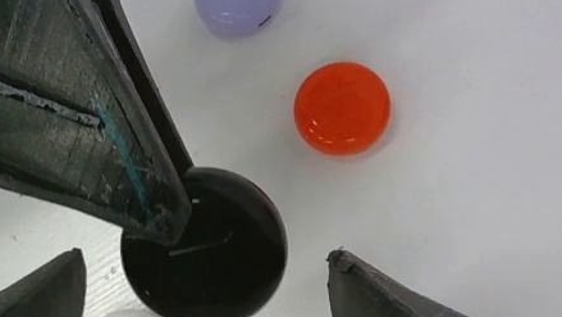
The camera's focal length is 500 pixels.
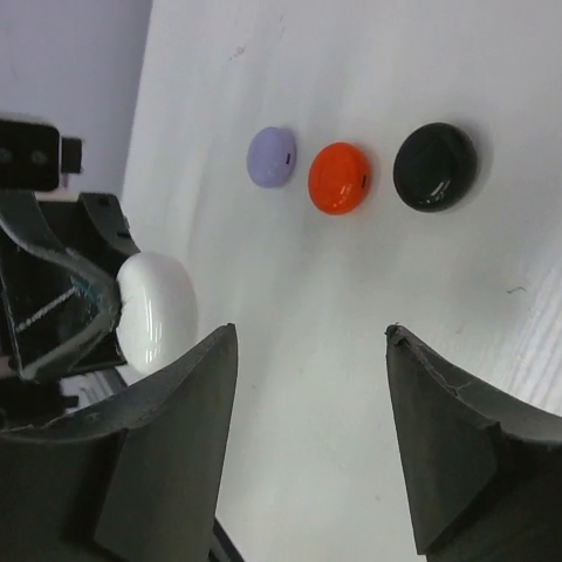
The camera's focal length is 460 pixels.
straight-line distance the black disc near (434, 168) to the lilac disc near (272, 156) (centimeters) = 15.4
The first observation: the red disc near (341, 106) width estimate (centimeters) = 4.8
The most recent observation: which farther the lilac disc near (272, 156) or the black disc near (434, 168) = lilac disc
